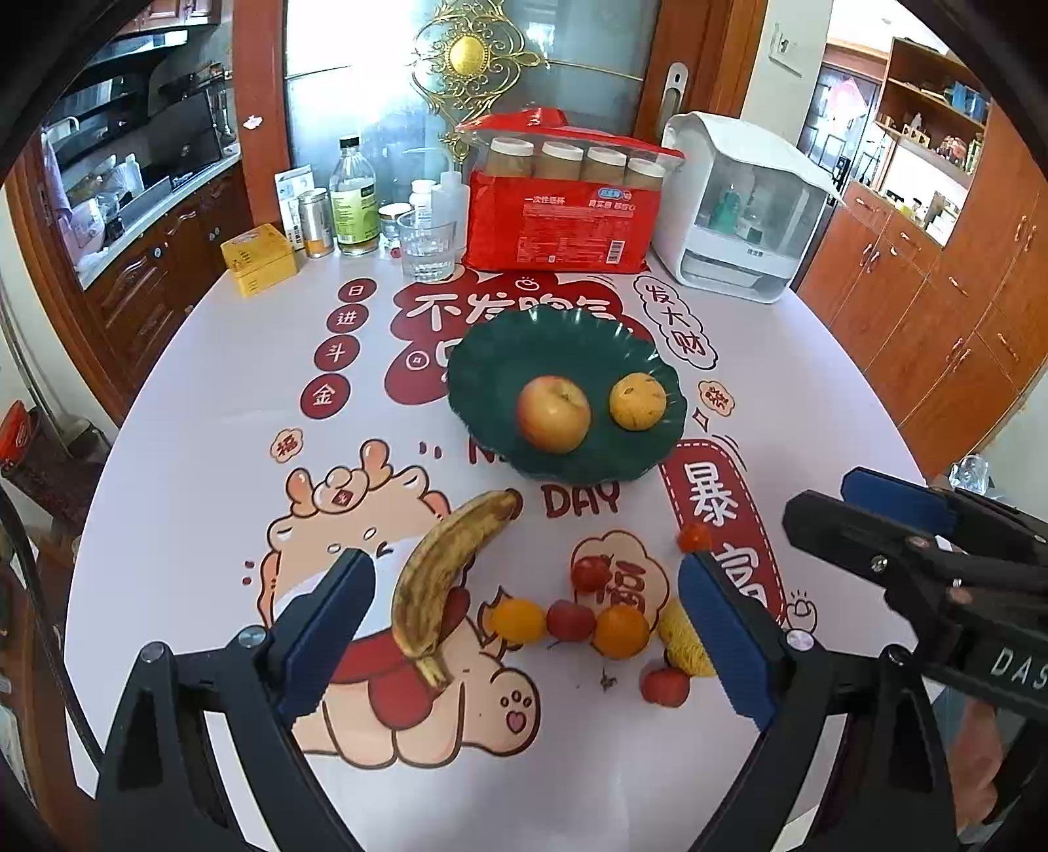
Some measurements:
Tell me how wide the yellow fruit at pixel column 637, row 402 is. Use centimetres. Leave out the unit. 5
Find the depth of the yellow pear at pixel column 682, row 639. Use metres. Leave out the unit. 0.22
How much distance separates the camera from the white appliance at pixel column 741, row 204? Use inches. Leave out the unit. 19
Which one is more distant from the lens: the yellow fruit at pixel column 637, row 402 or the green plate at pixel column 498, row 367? green plate
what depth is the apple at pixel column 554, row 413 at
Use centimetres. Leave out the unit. 32
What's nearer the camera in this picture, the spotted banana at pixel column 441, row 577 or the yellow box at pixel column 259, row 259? spotted banana
